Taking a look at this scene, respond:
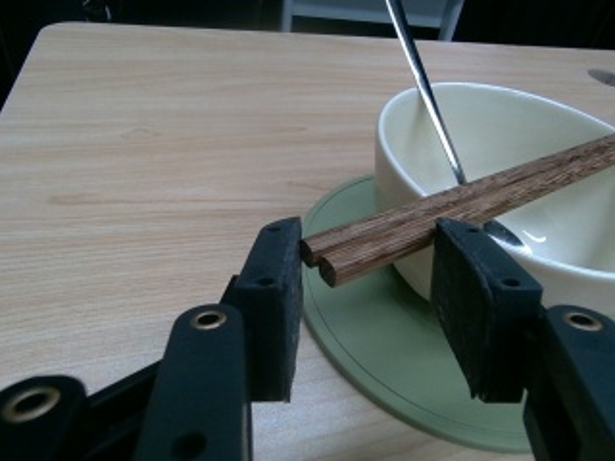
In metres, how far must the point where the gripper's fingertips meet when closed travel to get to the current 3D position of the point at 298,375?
0.07

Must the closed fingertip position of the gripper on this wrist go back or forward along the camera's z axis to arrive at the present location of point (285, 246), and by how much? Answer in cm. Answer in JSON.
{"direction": "back", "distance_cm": 2.5}

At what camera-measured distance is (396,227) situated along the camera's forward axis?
0.326 feet

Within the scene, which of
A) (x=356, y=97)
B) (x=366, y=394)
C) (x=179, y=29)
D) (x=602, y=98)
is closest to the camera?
(x=366, y=394)

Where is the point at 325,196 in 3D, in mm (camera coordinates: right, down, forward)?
(10, -18, 223)

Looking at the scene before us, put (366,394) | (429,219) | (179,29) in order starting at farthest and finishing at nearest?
(179,29)
(366,394)
(429,219)

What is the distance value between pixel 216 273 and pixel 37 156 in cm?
12.3

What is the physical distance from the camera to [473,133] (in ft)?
0.66

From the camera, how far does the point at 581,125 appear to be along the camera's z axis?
0.18 meters

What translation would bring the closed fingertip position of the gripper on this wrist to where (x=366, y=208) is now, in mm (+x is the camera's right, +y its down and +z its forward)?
(16, -18, 110)

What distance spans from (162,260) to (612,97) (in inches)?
17.77

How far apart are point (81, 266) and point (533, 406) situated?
0.563ft

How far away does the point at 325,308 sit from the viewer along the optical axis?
171mm

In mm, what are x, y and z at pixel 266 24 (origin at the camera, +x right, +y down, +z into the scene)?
(-151, -765, 1539)

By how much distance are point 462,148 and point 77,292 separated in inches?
7.26

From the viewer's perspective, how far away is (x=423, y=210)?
4.21 inches

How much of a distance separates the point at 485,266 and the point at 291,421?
0.10 metres

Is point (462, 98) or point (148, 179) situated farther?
point (148, 179)

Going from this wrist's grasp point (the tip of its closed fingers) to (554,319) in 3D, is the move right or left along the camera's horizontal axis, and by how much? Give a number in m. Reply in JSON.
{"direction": "right", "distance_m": 0.024}

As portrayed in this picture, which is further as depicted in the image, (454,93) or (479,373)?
(454,93)

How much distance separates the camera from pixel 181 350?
2.43 inches

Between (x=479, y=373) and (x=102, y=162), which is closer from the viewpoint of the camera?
(x=479, y=373)

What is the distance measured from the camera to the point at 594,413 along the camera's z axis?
4.9 centimetres

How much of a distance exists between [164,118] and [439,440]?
232 mm

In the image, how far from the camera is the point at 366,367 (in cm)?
15.4

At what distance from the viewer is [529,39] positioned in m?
1.69

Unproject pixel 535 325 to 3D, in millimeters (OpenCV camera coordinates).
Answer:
(39, 16, 69)
